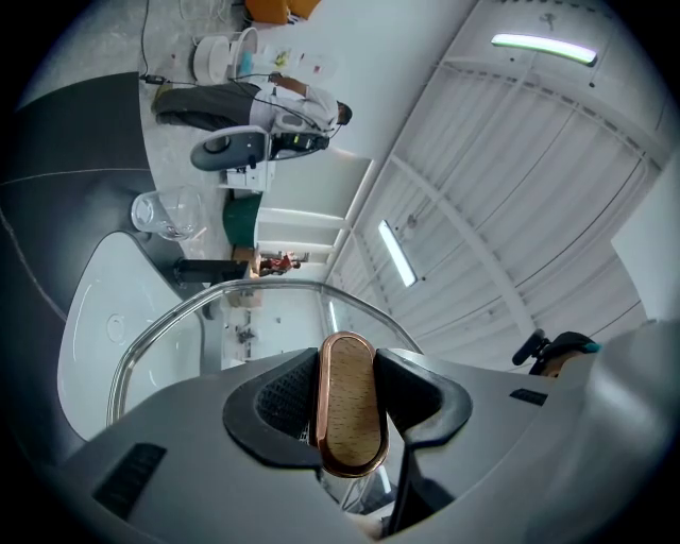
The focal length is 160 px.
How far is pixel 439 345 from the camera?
1843mm

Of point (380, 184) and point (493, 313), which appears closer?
point (493, 313)

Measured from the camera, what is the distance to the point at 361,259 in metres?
3.427

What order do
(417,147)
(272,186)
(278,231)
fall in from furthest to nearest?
(278,231) > (272,186) > (417,147)

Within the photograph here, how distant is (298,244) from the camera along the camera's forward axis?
407.1cm

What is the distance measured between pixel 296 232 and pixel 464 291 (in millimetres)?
3520

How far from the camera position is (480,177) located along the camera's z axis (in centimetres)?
133.3

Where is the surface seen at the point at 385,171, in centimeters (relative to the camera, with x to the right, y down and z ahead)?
(73.1, -182.0, 266.9)

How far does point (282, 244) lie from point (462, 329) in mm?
3991

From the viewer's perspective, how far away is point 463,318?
61.92 inches

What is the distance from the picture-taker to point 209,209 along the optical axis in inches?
66.93

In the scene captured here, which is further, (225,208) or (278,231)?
(278,231)

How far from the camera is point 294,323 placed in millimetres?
4618

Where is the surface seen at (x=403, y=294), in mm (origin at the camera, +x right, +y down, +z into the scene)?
(940, 409, 2530)

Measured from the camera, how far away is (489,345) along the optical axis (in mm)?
1263

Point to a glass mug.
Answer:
[166, 213]

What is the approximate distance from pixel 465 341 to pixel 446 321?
34.2 centimetres

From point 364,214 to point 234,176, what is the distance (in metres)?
2.563
